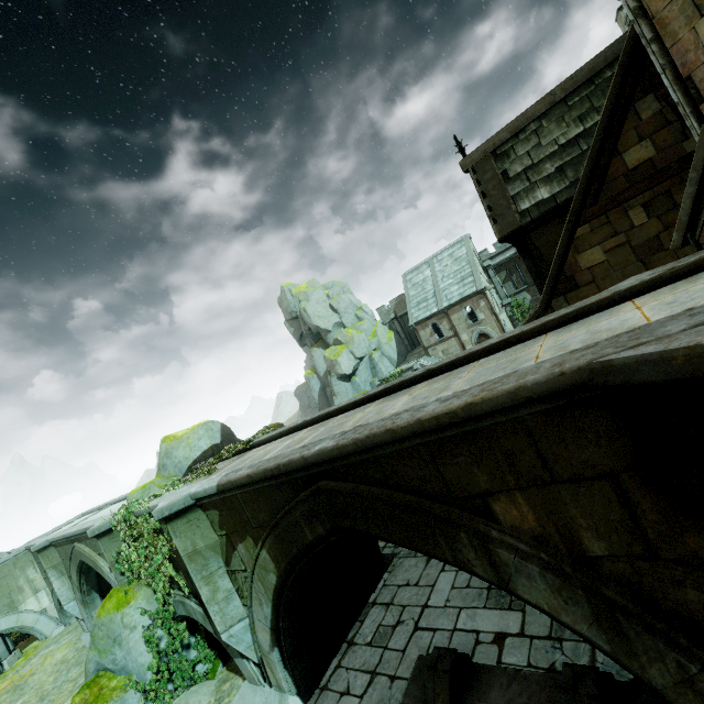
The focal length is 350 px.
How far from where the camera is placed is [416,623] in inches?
314

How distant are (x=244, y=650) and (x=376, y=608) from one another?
3.25 m

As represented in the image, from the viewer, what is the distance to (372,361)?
1672 inches

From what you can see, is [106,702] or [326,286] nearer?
[106,702]

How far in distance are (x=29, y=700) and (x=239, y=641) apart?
13.3 metres

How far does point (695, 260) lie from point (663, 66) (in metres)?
2.77

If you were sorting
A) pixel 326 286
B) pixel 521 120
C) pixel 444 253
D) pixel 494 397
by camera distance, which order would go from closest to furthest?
pixel 494 397
pixel 521 120
pixel 444 253
pixel 326 286

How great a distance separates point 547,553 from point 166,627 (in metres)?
10.5

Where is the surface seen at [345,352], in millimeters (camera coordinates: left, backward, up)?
(719, -41812, -65)

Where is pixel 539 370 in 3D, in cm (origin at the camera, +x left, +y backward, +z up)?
(-186, -350, -18)

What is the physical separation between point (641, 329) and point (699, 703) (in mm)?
3501

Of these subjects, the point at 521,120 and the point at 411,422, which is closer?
the point at 411,422

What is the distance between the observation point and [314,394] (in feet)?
158

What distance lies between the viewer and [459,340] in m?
36.6

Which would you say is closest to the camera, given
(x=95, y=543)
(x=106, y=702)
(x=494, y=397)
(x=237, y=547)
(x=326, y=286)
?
(x=494, y=397)

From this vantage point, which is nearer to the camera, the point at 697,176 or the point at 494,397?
the point at 494,397

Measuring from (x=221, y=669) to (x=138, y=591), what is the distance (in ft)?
10.4

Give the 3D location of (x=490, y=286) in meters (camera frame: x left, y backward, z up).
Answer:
(-14.19, -36.19, 6.73)

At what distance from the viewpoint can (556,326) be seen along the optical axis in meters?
6.18

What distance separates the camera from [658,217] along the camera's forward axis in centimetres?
842

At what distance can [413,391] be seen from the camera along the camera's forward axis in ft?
24.5

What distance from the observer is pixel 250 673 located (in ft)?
26.8

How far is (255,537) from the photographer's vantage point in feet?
22.4
